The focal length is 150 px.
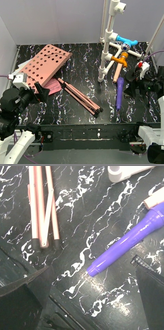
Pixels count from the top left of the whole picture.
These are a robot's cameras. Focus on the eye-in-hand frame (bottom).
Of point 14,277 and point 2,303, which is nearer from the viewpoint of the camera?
point 2,303

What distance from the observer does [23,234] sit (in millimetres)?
427

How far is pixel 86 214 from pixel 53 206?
0.087 meters

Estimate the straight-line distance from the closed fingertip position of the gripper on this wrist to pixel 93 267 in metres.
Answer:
0.194

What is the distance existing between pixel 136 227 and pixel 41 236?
223 mm

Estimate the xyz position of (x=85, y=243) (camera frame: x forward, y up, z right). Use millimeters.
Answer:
(378, 11, 10)

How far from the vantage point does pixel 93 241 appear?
0.373 metres

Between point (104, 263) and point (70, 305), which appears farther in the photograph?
point (70, 305)

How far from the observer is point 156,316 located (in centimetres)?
9.6

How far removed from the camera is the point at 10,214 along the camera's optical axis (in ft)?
1.455

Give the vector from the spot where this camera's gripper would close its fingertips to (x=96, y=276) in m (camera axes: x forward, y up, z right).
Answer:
(0.215, -0.050, 0.023)

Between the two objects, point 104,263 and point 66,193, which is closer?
point 104,263

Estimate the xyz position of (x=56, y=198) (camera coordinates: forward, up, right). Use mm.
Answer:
(409, 133, -67)

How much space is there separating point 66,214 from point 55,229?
0.166 ft

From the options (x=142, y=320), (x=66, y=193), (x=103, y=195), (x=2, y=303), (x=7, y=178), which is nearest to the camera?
(x=2, y=303)

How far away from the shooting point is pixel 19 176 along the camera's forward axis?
0.447 meters

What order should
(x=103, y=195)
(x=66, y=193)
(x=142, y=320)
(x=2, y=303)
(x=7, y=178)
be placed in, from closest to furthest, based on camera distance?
(x=2, y=303) < (x=142, y=320) < (x=103, y=195) < (x=66, y=193) < (x=7, y=178)

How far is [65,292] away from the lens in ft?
1.252

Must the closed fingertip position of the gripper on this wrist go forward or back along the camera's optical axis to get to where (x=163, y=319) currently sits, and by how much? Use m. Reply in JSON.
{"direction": "back", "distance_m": 0.064}

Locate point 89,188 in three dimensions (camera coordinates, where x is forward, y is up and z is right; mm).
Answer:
(388, 157, 19)

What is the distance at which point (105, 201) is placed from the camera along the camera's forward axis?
1.223 ft

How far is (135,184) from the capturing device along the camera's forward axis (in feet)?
1.169

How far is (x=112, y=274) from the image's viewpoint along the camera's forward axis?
1.159ft

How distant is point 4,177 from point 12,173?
0.087ft

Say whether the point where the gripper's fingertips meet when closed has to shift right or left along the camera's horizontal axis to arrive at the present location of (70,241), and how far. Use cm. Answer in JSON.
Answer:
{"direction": "left", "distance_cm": 4.2}

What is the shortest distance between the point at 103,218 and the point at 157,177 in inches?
6.59

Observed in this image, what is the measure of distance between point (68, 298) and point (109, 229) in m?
0.202
